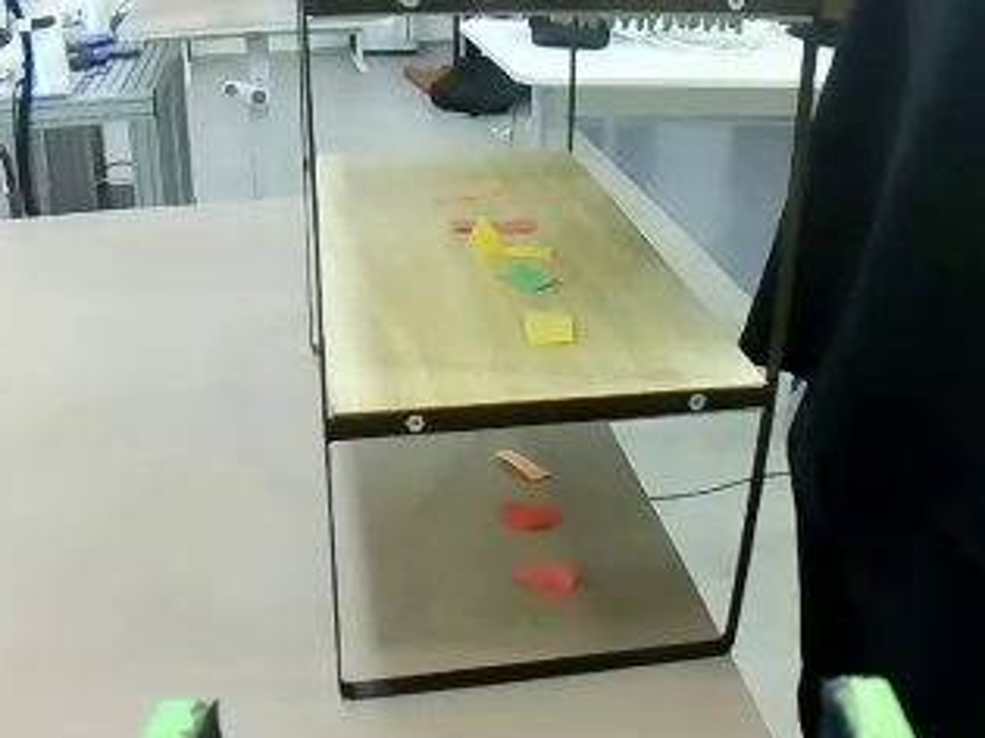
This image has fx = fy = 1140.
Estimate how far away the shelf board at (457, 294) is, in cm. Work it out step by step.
Physical span ≈ 19.4 cm
Opposite edges: (322, 299), (684, 286)
Span in pixels = sqrt((684 - 322)^2 + (299 - 286)^2) = 362 px
Distance from the camera = focal length * physical span / span in pixels = 1140 * 19.4 / 362 = 61.1 cm
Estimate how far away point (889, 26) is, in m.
0.629
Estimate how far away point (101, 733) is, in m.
0.528
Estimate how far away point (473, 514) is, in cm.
67.8
